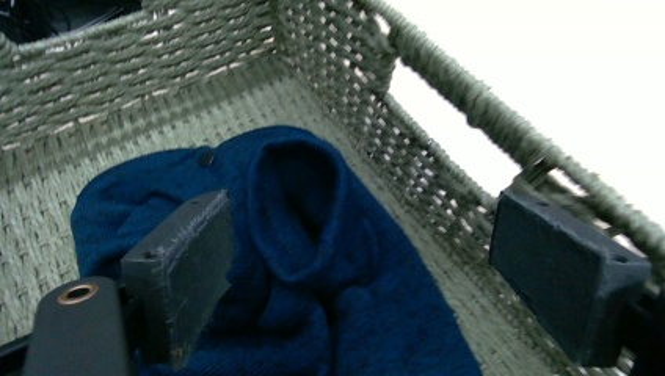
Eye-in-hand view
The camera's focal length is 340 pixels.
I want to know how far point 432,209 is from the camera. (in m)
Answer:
approx. 0.201 m
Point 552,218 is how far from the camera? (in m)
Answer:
approx. 0.076 m
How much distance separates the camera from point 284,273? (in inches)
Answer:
approx. 6.1 in
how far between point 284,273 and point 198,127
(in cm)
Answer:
approx. 15.1 cm
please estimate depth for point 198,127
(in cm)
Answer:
approx. 25.4 cm
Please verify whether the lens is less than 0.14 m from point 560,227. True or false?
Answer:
true
